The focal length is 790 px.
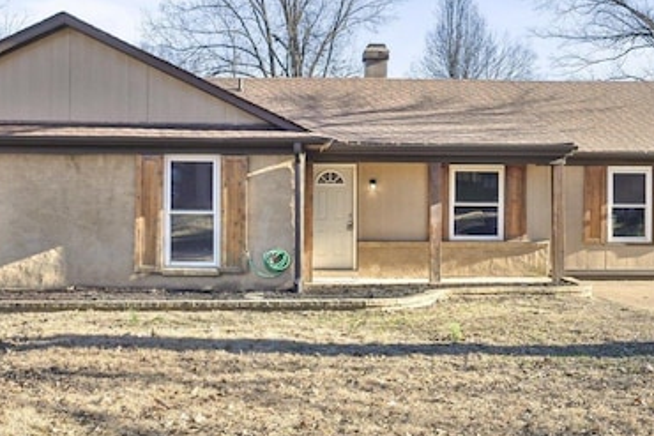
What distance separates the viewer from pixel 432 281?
13695 millimetres

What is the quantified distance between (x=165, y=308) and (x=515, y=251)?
262 inches

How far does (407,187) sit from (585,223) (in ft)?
12.6

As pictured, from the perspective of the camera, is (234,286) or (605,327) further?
(234,286)

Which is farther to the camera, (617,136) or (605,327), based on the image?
(617,136)

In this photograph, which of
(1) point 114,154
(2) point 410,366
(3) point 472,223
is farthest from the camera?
(3) point 472,223

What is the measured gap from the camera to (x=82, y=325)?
10053mm

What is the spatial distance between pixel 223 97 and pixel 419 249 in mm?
4536

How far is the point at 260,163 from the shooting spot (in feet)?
41.0

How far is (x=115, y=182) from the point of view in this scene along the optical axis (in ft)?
40.0

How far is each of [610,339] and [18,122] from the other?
9034mm

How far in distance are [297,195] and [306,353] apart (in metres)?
4.29

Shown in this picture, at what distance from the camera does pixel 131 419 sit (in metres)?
6.25

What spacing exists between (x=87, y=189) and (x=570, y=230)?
30.6 ft

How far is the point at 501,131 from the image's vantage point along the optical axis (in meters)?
14.8

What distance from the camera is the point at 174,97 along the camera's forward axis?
1249cm

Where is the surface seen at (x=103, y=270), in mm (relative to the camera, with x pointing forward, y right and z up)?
(12249, -3470, -818)

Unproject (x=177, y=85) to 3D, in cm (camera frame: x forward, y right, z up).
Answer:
(1253, -240, 213)

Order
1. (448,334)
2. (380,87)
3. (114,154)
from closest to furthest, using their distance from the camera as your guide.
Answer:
(448,334) → (114,154) → (380,87)

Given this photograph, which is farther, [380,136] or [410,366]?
[380,136]

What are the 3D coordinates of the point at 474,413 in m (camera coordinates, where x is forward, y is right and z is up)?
(6.50, 1.17, -1.55)

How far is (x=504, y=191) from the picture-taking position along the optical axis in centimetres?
1478

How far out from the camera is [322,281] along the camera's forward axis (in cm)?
1371
